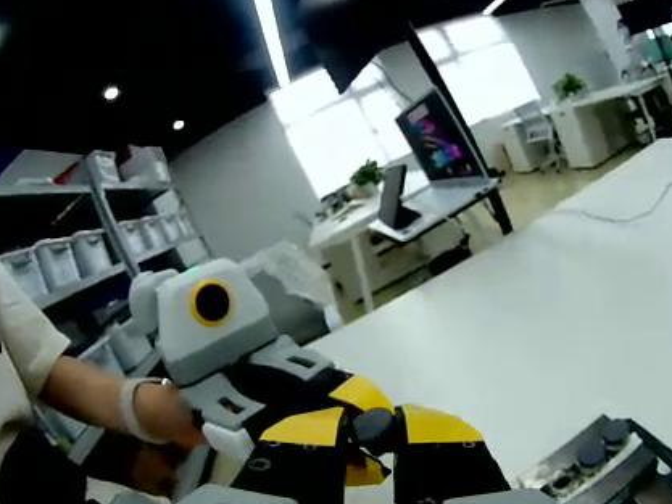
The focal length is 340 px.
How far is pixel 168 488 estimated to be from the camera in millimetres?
1227

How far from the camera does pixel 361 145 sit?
162.62 inches

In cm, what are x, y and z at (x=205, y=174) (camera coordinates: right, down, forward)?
(-167.2, -97.0, 405.8)

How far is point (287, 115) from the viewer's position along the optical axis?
4.050 m

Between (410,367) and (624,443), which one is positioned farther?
(410,367)

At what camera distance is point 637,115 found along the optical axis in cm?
253.8

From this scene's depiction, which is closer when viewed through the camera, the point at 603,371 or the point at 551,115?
the point at 603,371

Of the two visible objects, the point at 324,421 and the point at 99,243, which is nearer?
the point at 324,421

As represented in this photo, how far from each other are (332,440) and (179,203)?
3739 millimetres

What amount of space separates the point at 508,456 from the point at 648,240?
39.7cm

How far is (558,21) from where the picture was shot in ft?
11.701

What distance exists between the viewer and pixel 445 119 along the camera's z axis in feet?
2.369

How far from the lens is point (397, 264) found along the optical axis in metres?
3.401

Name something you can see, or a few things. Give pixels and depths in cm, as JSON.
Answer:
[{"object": "small dark stopper", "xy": [377, 425], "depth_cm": 10.4}]

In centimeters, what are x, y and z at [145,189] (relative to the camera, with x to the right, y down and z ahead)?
(-164.6, -52.8, 259.0)

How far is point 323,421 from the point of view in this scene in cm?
9.3

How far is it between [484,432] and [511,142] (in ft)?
14.954

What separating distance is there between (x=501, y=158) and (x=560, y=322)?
4.553 m
